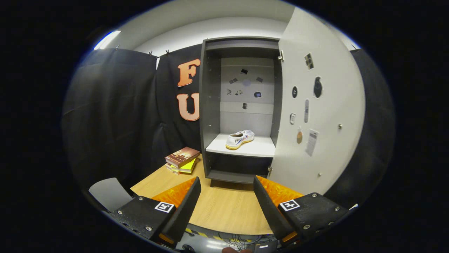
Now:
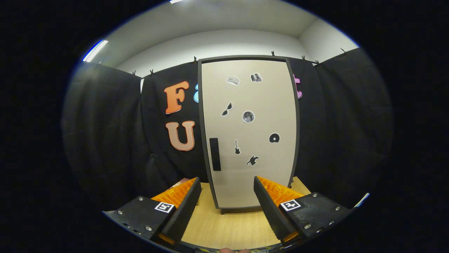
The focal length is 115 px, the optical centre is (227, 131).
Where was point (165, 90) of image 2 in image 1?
[179, 66]
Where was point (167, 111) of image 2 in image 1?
[179, 84]
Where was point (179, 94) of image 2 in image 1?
[191, 70]
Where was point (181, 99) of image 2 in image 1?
[192, 74]
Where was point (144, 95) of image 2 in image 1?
[159, 71]
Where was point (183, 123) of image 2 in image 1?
[193, 95]
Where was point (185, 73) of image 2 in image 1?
[199, 50]
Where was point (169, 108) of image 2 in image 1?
[181, 81]
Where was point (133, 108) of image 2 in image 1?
[145, 83]
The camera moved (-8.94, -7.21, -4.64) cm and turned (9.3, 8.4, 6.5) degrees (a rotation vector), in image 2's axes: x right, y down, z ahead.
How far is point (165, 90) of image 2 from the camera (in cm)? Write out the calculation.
In image 1: (179, 66)
Lens distortion: too large to triangulate
Estimated depth ≈ 102.9 cm
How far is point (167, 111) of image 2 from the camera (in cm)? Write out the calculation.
In image 1: (179, 84)
Lens distortion: too large to triangulate
Estimated depth ≈ 105.3 cm
